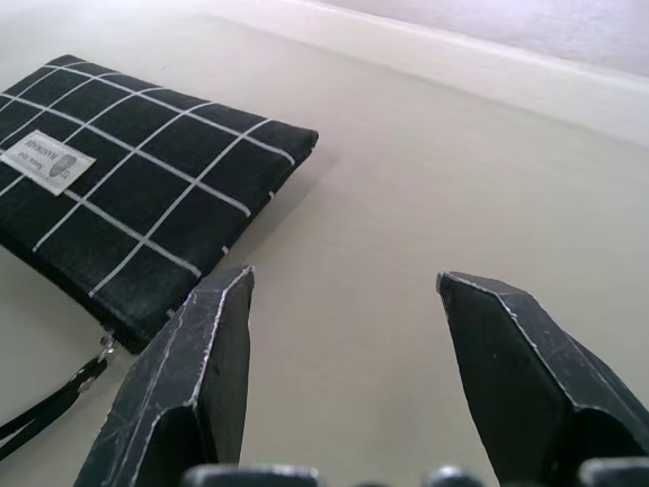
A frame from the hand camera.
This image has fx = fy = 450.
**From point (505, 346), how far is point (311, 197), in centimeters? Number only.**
15.3

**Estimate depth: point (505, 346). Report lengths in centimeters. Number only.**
7.3

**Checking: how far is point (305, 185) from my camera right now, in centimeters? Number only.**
22.2

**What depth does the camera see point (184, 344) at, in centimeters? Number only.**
6.6

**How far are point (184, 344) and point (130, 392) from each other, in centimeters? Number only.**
1.0

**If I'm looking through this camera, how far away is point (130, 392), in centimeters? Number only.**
6.0

